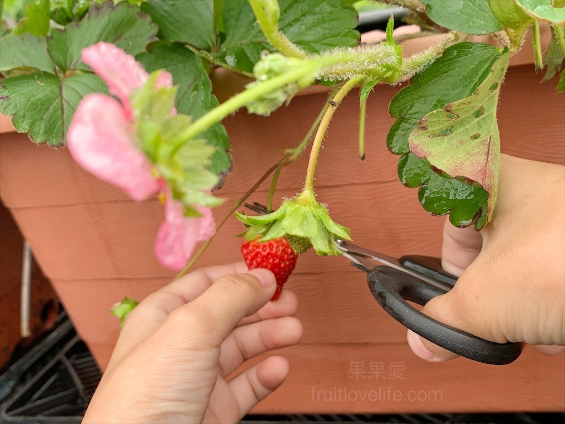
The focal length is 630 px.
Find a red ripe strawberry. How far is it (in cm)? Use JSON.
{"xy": [271, 259], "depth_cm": 29.3}
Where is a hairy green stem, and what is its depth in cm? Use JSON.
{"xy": [261, 181], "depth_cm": 29.4}
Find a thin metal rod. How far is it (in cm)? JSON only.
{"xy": [25, 291], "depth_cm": 47.3}
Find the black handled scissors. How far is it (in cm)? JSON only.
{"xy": [419, 291], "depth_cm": 28.0}
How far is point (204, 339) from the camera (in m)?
0.27
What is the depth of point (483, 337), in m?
0.24
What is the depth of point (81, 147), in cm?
15.7
